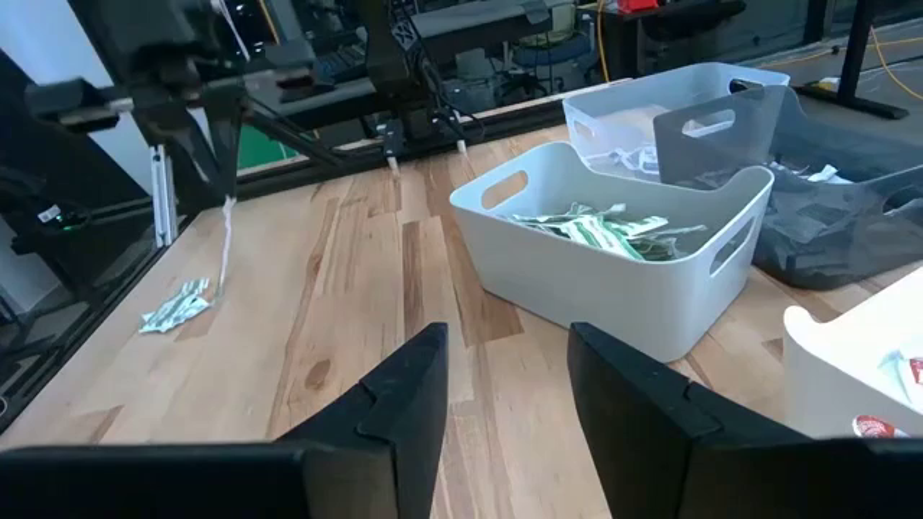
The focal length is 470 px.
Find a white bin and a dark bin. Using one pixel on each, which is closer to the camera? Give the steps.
White bin: pixel (655, 303), depth: about 26.2 cm
Dark bin: pixel (841, 232), depth: about 30.9 cm
Compare the depths: 26.2 < 30.9
Closer to the camera: white bin
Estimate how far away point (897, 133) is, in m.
2.444
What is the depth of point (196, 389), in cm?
35.9
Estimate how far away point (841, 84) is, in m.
2.994
